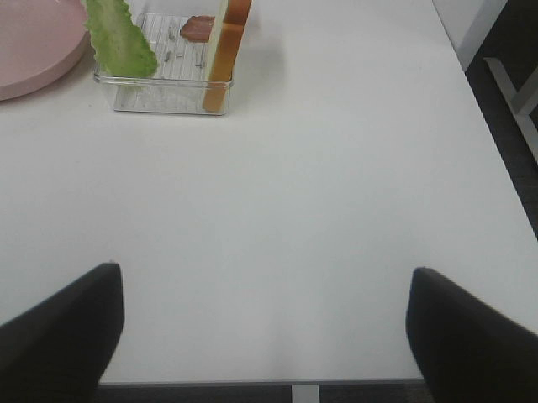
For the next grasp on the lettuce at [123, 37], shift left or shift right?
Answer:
left
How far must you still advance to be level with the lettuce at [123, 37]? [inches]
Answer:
15.2 inches
